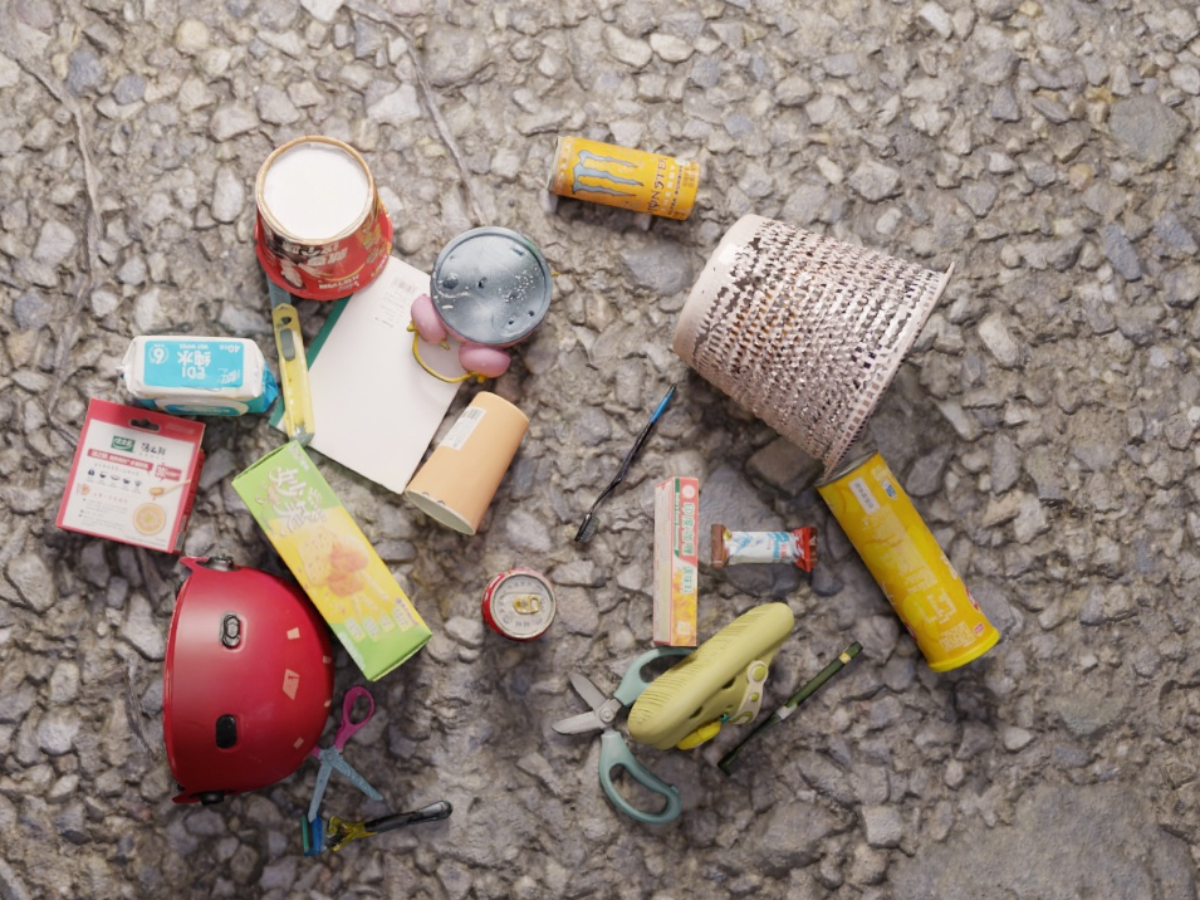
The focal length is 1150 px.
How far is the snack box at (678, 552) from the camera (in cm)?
109.6
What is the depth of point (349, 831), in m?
1.07
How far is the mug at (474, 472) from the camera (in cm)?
110.3
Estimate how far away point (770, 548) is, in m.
1.12
